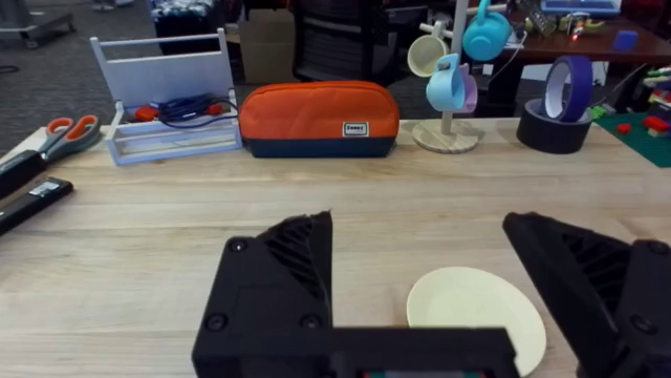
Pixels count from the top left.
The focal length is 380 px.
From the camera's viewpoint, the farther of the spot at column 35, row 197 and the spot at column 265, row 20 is the spot at column 265, row 20.
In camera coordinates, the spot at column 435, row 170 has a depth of 53.5 centimetres.
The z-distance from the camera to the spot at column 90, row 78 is 350.2 centimetres.
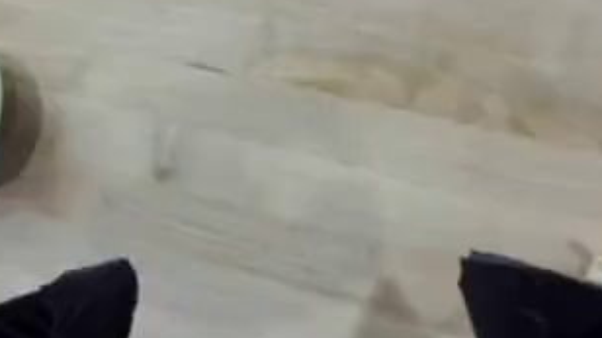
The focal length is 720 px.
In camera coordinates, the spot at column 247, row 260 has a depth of 49.3 centimetres.
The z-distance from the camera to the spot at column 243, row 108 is 51.5 centimetres.
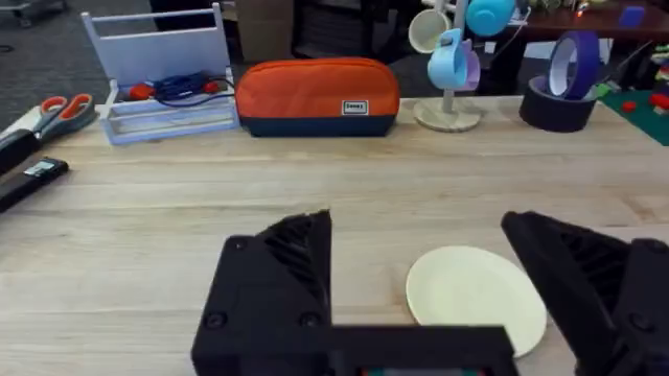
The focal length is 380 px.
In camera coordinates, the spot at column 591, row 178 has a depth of 46.9 centimetres.
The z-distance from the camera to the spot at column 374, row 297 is 34.0 centimetres.
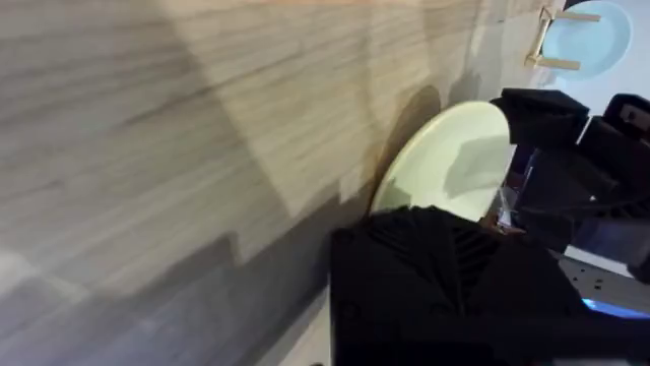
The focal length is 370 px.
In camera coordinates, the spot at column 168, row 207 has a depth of 8.2 centimetres.
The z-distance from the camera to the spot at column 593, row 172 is 24.8 centimetres.
